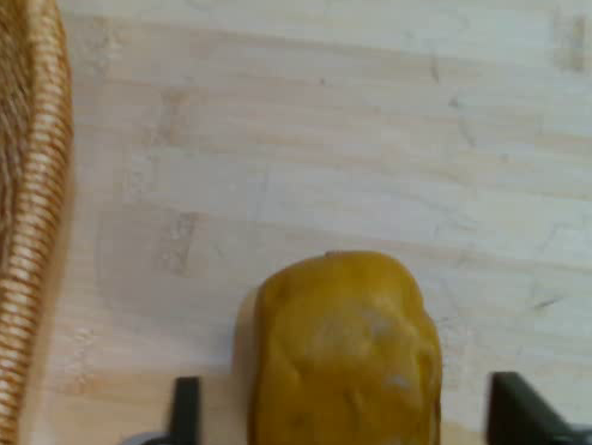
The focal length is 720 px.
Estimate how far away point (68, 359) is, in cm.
24.7
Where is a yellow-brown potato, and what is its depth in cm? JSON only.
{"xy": [345, 415], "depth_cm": 18.9}
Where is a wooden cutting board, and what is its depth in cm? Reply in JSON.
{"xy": [263, 131], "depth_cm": 26.2}
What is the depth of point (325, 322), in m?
0.19
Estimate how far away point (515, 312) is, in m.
0.24
